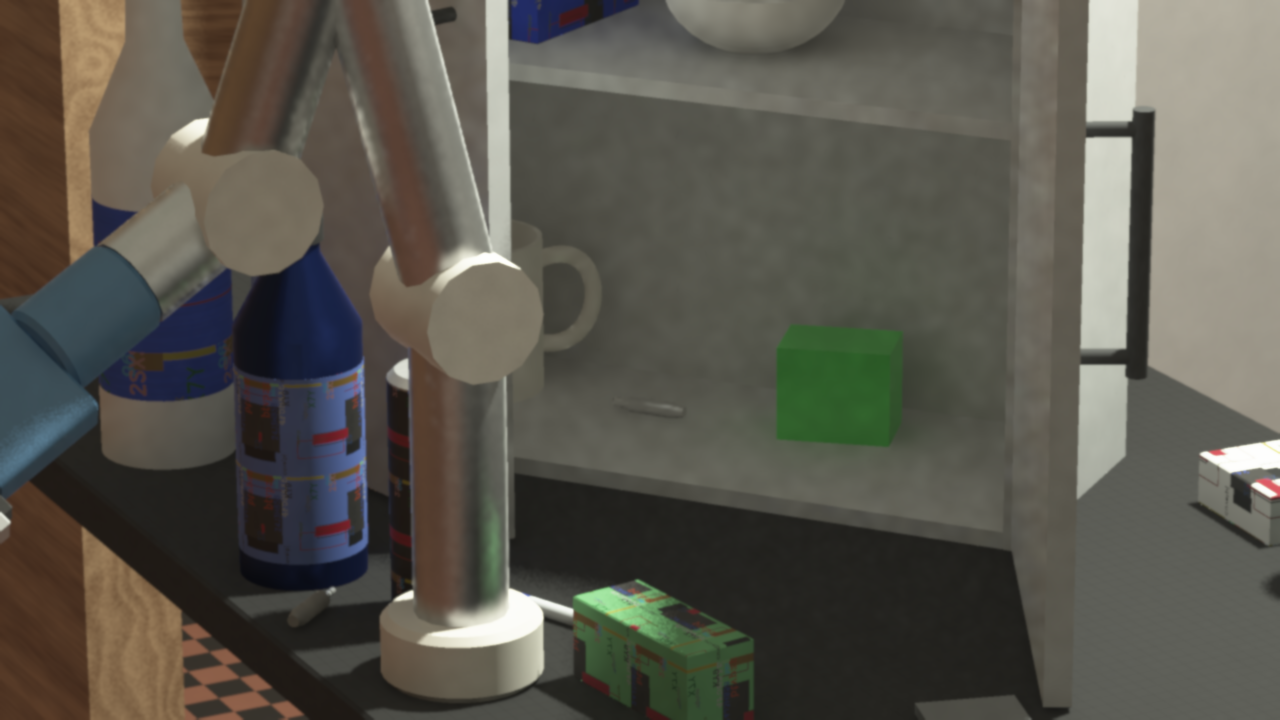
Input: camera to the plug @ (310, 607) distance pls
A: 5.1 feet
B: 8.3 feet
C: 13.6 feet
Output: B
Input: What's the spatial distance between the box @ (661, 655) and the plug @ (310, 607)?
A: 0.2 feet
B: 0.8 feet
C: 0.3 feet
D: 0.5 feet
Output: B
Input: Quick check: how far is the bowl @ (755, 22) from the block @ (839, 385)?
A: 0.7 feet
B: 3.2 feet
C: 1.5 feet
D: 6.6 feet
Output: A
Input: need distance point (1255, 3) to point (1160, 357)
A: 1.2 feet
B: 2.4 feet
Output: A
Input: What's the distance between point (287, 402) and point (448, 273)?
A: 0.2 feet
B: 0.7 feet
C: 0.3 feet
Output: B
